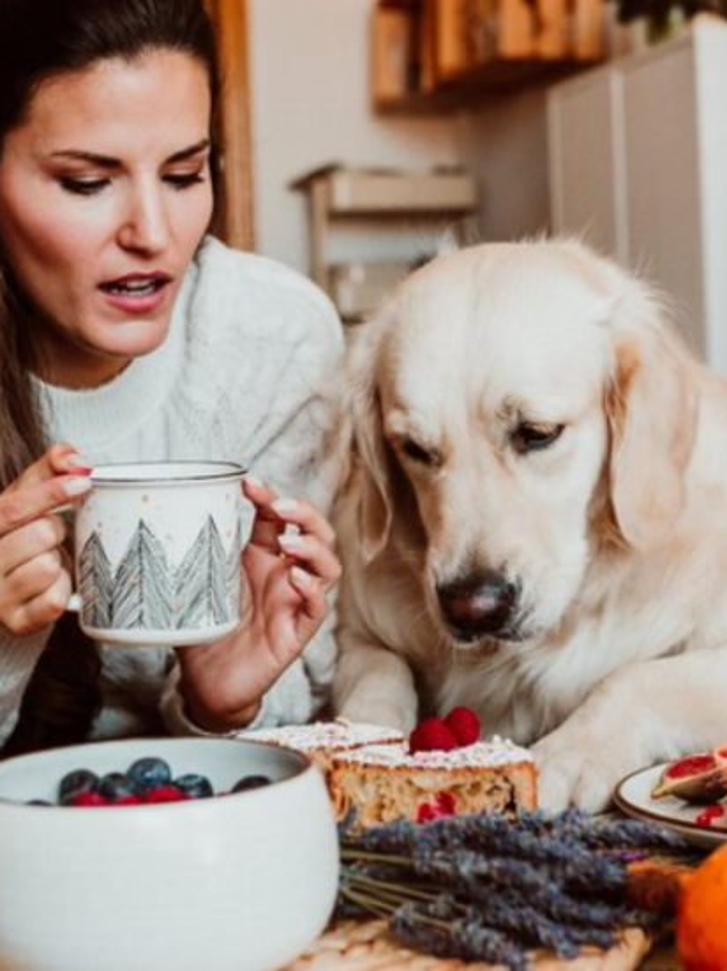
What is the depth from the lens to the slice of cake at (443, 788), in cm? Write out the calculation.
Edge pixels: (328, 788), (537, 769)
Actual size parallel to the image plane ≈ 16.0 cm
Size in the image = √((537 - 328)² + (788 - 769)²) = 210 px
Focal length ≈ 1690 px
Depth = focal length · actual size / size in the image = 1690 · 16.0 / 210 = 128.8 cm
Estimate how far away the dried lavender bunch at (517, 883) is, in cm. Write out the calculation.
Edge pixels: (340, 857), (698, 857)
Actual size parallel to the image plane ≈ 22.2 cm
Size in the image = 698 - 340 = 358 px
Depth = focal length · actual size / size in the image = 1690 · 22.2 / 358 = 104.8 cm
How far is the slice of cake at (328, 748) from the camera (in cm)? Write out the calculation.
Edge pixels: (235, 737), (404, 733)
Actual size parallel to the image plane ≈ 13.9 cm
Size in the image = √((404 - 235)² + (737 - 733)²) = 169 px
Depth = focal length · actual size / size in the image = 1690 · 13.9 / 169 = 139.0 cm
